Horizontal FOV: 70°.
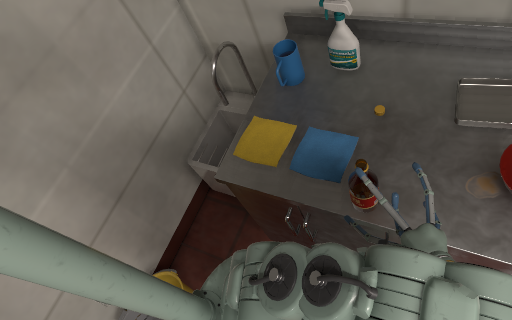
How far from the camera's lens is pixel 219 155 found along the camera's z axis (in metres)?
2.153

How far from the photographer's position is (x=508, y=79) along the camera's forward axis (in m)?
1.073

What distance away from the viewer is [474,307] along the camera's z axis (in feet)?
0.993

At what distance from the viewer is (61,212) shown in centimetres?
134.1

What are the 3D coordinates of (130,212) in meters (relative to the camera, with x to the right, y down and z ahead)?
(-0.564, 0.236, 1.654)

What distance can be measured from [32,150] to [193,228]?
105.2cm

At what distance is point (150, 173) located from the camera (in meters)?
1.713

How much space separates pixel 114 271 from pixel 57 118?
998 millimetres

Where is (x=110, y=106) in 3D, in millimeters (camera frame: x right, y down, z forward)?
(-565, -208, 1429)

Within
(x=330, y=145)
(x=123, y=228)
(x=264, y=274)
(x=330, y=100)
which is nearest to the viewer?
(x=264, y=274)

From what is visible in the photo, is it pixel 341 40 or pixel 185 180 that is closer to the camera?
pixel 341 40

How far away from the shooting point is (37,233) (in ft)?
1.110

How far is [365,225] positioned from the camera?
103.7 cm

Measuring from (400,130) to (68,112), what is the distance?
1.106m

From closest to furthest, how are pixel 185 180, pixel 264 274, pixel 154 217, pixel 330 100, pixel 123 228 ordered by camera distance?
pixel 264 274 → pixel 330 100 → pixel 123 228 → pixel 154 217 → pixel 185 180

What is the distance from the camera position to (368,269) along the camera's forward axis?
35.3 cm

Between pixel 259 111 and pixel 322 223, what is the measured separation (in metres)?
0.450

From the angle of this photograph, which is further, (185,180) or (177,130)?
(185,180)

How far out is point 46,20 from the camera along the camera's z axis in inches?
45.02

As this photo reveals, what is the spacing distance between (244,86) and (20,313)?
1403 millimetres

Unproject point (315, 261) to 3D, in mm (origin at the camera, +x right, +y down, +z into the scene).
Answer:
(64, 109, 395)

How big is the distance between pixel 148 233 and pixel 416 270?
64.16 inches

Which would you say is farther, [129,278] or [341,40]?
[341,40]
